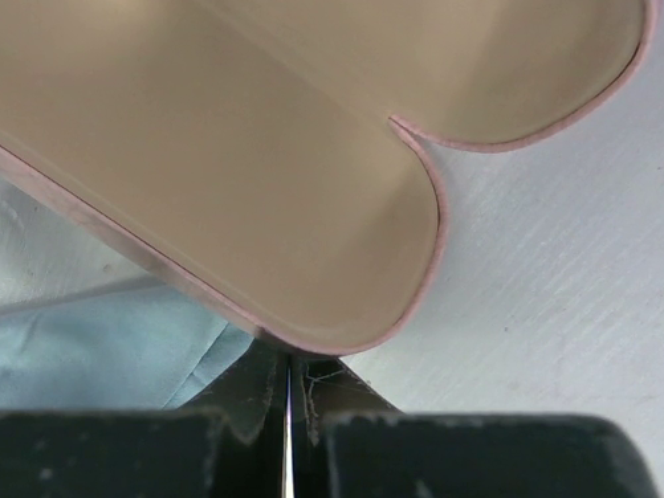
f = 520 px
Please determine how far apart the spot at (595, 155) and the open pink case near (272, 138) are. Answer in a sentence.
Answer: The estimated distance from the open pink case near (272, 138) to the spot at (595, 155) is 77 mm.
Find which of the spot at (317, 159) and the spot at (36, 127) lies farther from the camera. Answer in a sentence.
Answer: From the camera's viewpoint, the farther of the spot at (317, 159) and the spot at (36, 127) is the spot at (317, 159).
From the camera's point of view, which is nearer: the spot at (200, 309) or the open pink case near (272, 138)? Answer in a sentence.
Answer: Between the spot at (200, 309) and the open pink case near (272, 138), the one more in the foreground is the open pink case near (272, 138).
